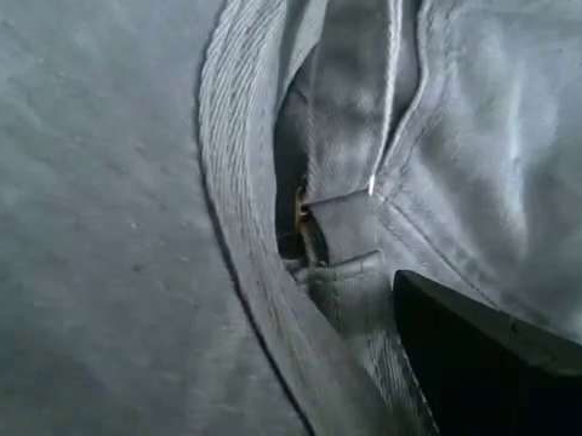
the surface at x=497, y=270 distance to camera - 0.12 m
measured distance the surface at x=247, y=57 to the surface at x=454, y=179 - 0.07 m
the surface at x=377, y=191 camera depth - 0.10 m
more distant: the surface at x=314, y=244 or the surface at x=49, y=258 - the surface at x=314, y=244
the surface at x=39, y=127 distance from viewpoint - 0.07 m
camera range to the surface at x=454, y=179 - 0.11 m
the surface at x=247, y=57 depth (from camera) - 0.08 m
